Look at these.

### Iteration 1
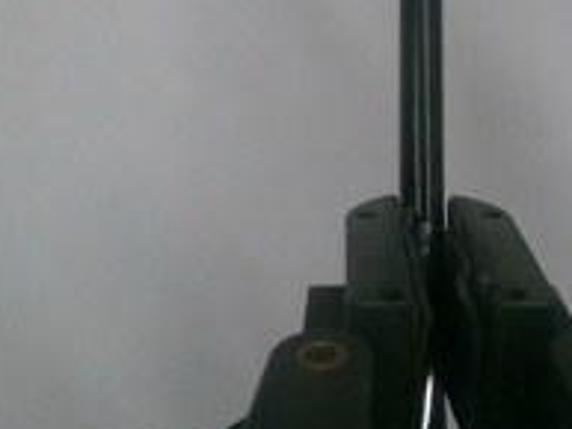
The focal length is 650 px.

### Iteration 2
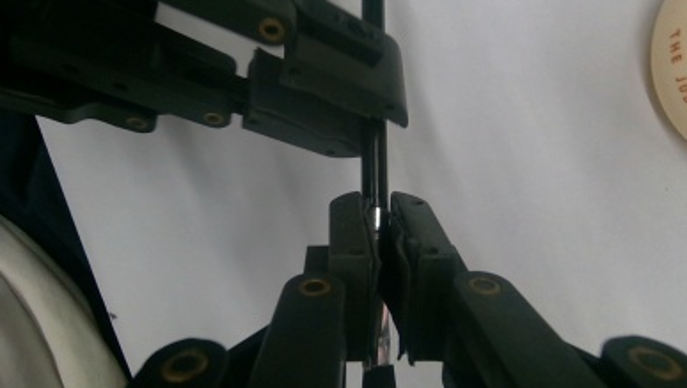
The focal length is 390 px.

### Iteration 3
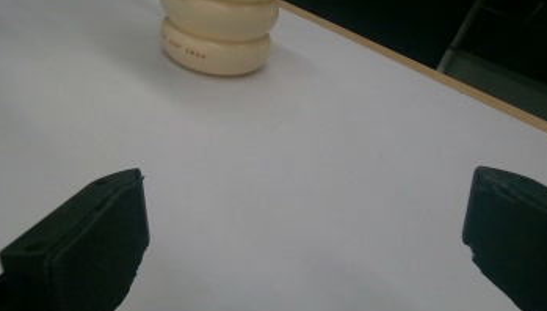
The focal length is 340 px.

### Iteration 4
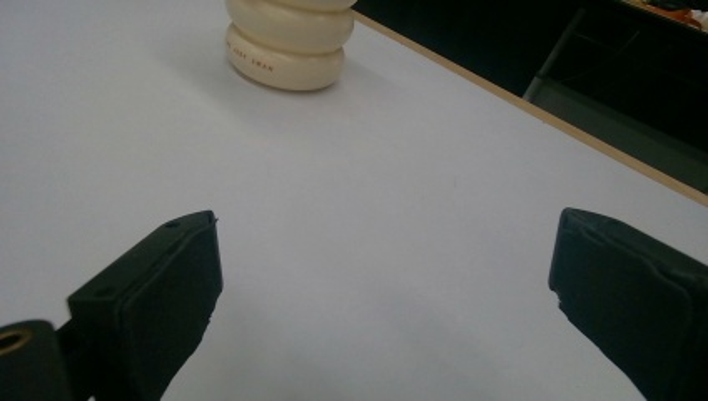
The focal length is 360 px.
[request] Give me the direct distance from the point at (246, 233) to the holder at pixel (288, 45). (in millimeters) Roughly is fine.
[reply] About 162 millimetres.
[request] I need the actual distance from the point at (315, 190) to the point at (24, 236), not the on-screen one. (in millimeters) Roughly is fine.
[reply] They're about 137 millimetres apart.
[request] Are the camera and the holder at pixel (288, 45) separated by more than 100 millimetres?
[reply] Yep.
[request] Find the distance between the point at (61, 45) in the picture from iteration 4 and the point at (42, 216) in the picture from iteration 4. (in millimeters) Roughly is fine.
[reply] About 173 millimetres apart.
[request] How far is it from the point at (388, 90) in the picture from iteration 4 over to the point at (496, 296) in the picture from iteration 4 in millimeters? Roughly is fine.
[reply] Looks like 229 millimetres.
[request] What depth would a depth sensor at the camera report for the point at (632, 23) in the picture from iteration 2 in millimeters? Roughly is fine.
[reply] Approximately 167 millimetres.
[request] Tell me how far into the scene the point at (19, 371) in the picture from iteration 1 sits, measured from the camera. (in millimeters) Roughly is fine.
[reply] Roughly 171 millimetres from the viewpoint.
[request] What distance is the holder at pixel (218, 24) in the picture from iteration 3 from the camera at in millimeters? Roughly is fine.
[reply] Roughly 273 millimetres from the viewpoint.
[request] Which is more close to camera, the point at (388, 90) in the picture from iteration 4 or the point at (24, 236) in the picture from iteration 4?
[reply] It's the point at (24, 236) in the picture from iteration 4.
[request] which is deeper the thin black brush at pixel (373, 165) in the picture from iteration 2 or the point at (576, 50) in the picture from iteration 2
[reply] The point at (576, 50) in the picture from iteration 2 is farther.
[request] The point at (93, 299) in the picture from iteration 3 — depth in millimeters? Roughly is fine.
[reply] 67 millimetres.
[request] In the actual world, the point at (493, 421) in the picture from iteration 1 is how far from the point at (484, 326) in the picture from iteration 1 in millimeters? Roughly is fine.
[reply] ~12 millimetres
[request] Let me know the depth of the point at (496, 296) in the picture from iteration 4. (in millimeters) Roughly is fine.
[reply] Close to 198 millimetres.
